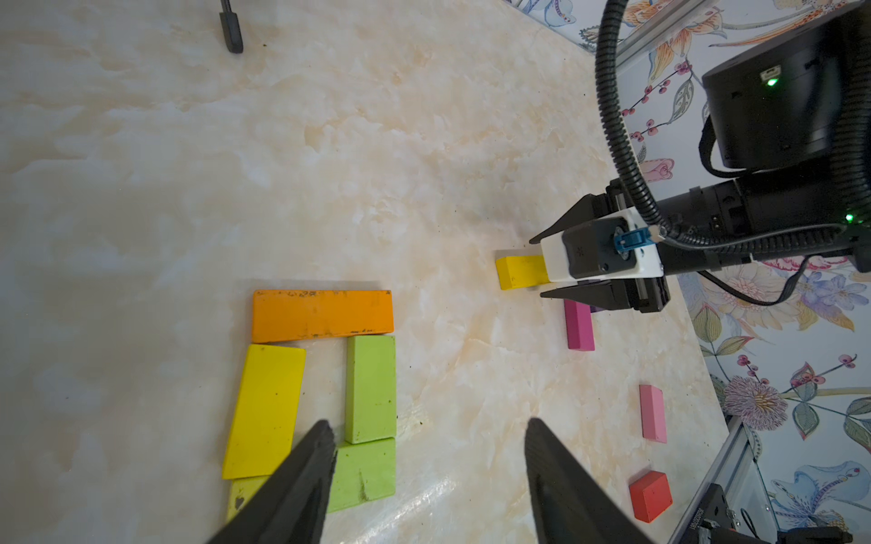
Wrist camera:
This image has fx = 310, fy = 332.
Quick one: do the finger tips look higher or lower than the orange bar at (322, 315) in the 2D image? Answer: In the 2D image, the finger tips appear lower than the orange bar at (322, 315).
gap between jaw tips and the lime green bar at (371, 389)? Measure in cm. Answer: The fingertips are 11.0cm from the lime green bar at (371, 389).
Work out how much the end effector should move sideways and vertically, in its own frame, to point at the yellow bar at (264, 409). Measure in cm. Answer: To line the gripper up with the yellow bar at (264, 409) in its own frame, it should move 8.9cm to the left and 4.9cm down.
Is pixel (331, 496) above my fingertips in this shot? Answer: No.
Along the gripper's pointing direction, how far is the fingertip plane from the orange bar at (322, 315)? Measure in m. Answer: Roughly 0.095m.
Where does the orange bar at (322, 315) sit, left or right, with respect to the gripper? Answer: I'd say left.
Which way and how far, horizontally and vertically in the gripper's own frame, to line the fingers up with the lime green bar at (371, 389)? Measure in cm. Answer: The alignment correction needed for the lime green bar at (371, 389) in the gripper's own frame is 3.9cm to the left and 6.6cm down.
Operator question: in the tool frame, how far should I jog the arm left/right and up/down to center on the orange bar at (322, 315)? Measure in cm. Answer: In the end effector's frame, pointing the fingers straight at the orange bar at (322, 315) calls for a shift of 6.8cm to the left and 2.4cm down.
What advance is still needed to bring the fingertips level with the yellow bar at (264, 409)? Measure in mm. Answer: I'd say 50mm.
